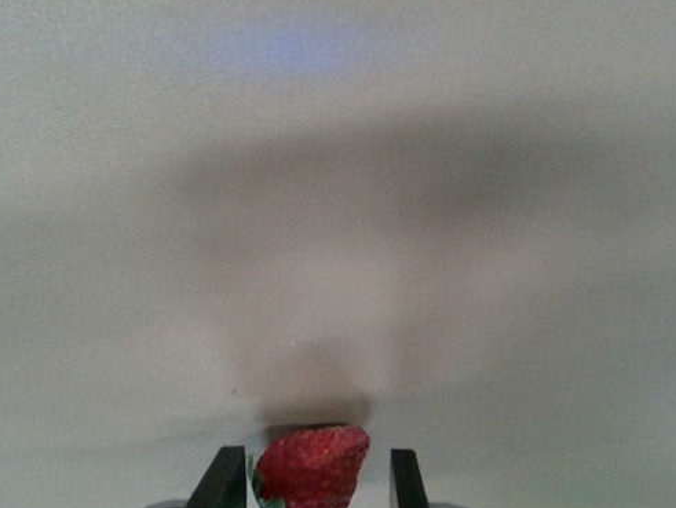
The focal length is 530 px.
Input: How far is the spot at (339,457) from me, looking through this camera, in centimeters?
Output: 15.1 centimeters
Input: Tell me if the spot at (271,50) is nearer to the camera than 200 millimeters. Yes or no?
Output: yes
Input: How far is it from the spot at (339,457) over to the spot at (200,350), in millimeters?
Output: 51 millimeters
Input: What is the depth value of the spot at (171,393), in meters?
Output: 0.158 meters
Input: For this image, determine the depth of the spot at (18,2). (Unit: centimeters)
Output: 12.0 centimeters
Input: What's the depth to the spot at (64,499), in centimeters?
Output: 17.1 centimeters
